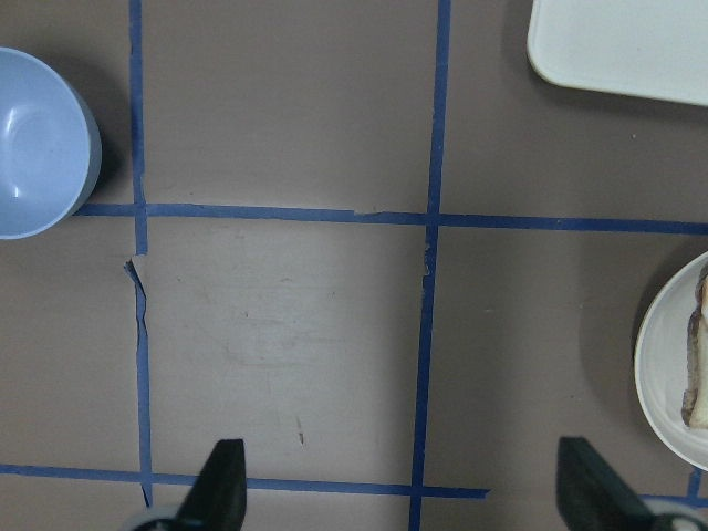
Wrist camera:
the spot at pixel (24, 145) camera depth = 16 inches
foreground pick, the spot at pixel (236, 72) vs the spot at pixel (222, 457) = The spot at pixel (222, 457)
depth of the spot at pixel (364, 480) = 18 inches
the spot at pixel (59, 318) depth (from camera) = 17 inches
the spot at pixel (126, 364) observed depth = 18 inches
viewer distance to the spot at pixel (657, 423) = 16 inches
